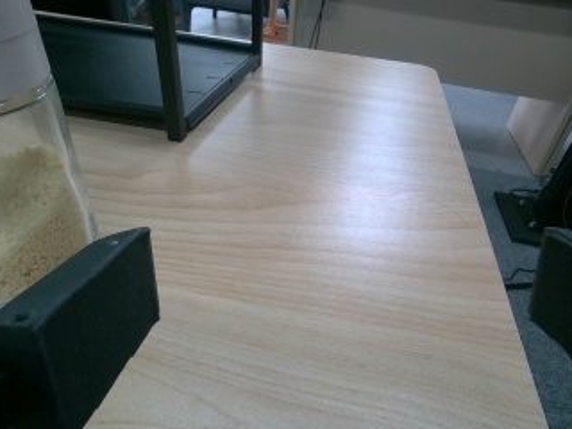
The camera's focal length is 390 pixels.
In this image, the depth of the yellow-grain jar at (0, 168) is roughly 12 cm.
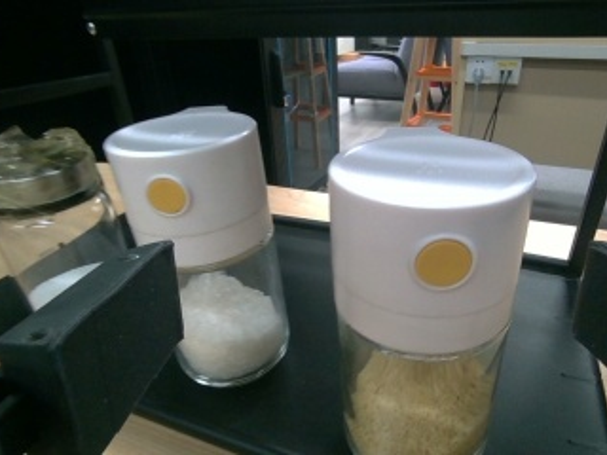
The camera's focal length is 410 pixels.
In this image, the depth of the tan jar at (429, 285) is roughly 10 cm.
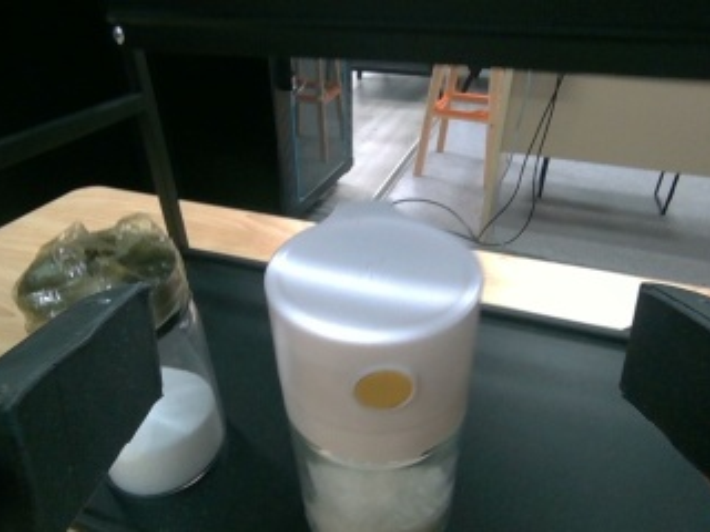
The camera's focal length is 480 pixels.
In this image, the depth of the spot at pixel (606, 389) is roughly 26 cm.
